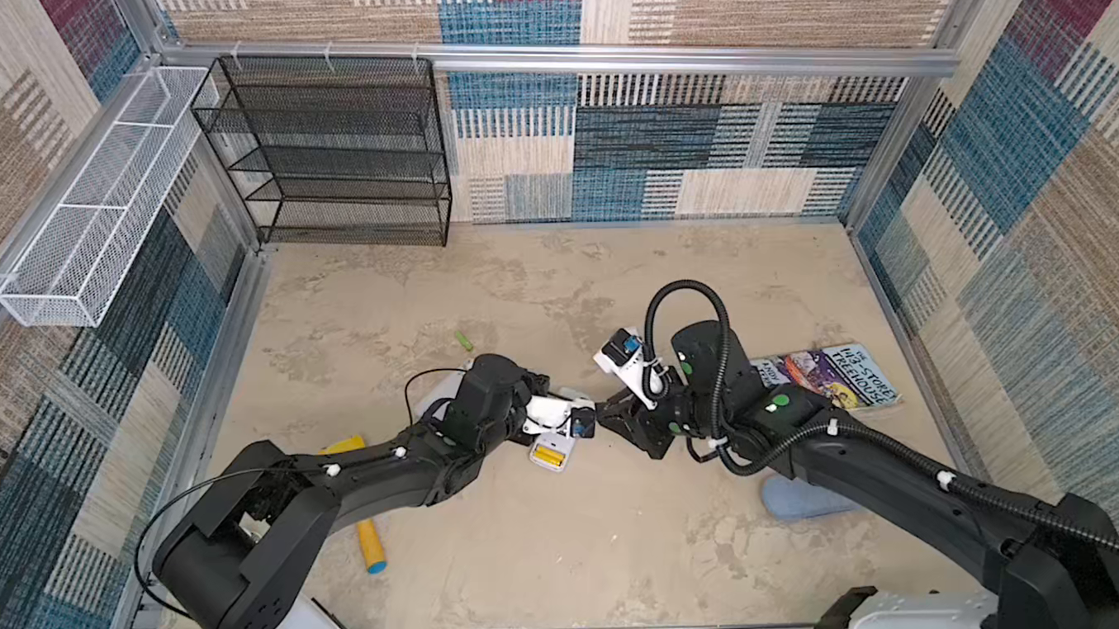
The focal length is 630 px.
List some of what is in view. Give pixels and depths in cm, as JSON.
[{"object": "black wire shelf rack", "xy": [317, 150], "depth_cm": 113.0}]
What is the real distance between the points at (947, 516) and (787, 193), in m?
0.86
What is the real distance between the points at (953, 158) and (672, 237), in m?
0.47
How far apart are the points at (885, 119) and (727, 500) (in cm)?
72.3
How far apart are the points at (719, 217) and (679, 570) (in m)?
0.71
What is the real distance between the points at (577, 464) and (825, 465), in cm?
42.9
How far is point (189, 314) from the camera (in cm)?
104.6
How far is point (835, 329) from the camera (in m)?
1.08
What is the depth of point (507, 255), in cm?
120.4
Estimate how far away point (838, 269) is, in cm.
116.6
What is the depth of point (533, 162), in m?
1.17
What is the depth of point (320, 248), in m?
1.20
